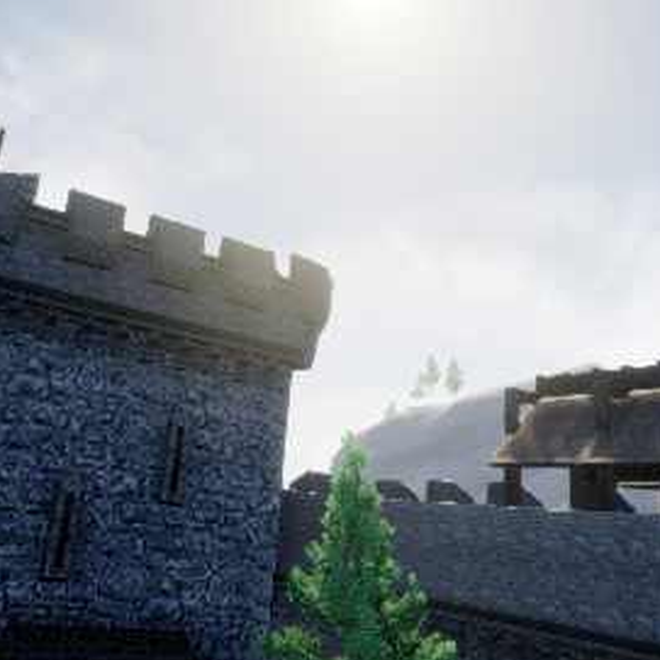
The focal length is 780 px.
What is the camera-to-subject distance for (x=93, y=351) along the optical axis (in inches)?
834

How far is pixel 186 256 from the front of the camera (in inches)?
872

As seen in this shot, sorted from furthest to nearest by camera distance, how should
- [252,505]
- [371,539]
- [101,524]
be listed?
[252,505], [101,524], [371,539]

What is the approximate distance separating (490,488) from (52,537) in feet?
49.8

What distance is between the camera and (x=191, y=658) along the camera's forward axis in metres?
21.6

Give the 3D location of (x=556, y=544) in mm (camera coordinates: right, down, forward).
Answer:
(5464, 5085, 21104)

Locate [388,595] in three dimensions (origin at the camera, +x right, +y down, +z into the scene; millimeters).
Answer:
(1034, 5025, 16549)

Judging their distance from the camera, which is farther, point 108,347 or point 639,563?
point 108,347

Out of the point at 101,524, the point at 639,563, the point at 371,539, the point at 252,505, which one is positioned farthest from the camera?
the point at 252,505

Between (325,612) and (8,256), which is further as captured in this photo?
(8,256)

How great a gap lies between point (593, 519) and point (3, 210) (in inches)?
645

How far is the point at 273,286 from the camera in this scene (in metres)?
24.4

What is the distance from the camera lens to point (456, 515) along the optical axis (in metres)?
23.9

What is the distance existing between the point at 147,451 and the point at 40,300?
16.7 ft

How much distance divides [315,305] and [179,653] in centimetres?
1021

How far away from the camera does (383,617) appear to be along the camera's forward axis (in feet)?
52.0

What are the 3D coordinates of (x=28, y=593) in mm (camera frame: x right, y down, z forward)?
(-7359, 6190, 19575)

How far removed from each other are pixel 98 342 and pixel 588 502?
607 inches

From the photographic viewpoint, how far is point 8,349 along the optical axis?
19803 millimetres

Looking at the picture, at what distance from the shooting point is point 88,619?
20430 mm

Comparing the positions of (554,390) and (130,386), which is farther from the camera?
(554,390)

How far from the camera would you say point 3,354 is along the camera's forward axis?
19.7 meters

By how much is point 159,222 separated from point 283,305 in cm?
485
